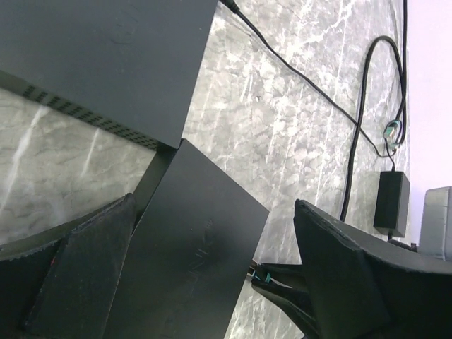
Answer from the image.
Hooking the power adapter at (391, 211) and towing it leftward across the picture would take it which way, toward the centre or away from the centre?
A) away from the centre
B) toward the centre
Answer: B) toward the centre
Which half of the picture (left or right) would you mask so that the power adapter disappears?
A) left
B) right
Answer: B) right
